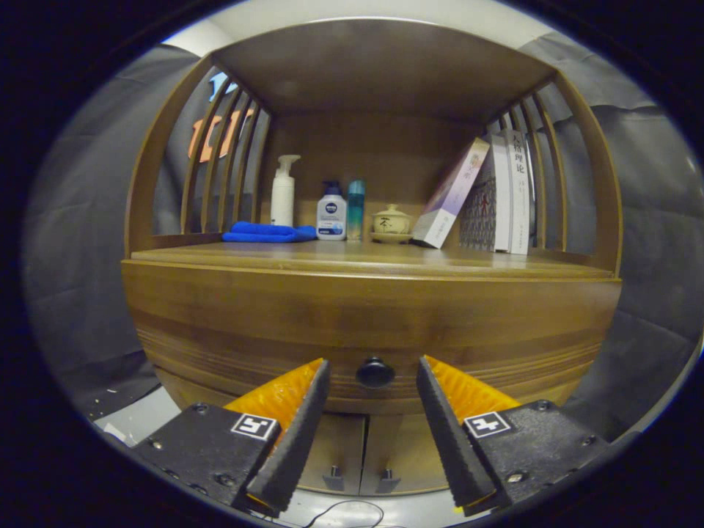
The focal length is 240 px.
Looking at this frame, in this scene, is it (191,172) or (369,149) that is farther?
(369,149)

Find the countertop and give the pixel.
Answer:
(367, 257)

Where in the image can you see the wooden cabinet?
(587, 220)

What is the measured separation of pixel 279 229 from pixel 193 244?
14.7 cm

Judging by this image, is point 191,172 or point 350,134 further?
point 350,134

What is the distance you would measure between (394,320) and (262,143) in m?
0.540

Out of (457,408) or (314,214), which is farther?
(314,214)

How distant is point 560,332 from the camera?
0.481 ft

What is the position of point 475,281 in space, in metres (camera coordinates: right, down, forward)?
(0.086, 0.014, 0.148)

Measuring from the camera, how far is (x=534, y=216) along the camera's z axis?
297mm

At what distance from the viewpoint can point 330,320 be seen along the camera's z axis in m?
0.160

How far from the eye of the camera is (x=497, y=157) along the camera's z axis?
0.989ft

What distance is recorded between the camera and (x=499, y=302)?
0.490 ft

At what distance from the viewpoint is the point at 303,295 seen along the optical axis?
15.8 cm

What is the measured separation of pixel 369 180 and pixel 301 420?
1.647 ft

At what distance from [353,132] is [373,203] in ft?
0.682

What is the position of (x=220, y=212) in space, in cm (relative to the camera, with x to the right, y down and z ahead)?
(-23.8, -10.6, 36.7)

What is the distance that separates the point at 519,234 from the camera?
1.029 ft

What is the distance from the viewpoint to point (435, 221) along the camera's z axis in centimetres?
33.9
